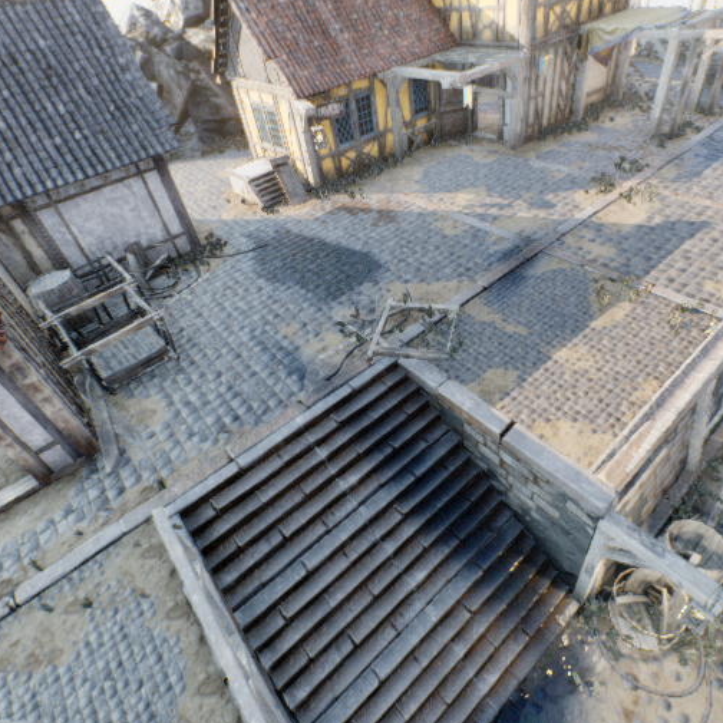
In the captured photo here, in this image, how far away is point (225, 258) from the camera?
12408mm

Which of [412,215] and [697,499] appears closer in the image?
[697,499]

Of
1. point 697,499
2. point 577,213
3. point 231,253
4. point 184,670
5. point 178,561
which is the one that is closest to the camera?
point 178,561

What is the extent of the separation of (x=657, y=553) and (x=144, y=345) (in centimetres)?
973

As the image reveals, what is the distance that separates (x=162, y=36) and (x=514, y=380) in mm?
20199

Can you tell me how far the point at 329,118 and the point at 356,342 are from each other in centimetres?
790

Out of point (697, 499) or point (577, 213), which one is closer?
point (697, 499)

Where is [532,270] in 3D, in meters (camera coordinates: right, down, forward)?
(3.86, -2.07, 10.01)

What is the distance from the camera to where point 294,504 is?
7.49 m

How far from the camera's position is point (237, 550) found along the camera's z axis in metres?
7.15

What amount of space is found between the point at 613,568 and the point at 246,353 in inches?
313

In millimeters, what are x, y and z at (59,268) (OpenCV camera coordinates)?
(-7122, -2239, 11082)

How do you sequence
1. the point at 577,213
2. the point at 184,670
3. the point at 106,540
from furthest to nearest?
1. the point at 577,213
2. the point at 106,540
3. the point at 184,670

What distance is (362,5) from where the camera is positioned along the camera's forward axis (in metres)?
13.6

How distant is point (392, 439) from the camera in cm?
824

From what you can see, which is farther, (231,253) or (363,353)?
(231,253)

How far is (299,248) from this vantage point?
40.1ft

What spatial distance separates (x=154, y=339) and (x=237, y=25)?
9.94 metres

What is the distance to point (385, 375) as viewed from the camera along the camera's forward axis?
8604 mm

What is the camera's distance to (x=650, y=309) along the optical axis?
8.55m

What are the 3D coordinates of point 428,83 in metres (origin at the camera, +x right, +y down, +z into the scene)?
(2.33, -9.62, 15.12)

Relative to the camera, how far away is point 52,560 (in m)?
6.86

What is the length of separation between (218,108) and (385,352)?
16391 millimetres
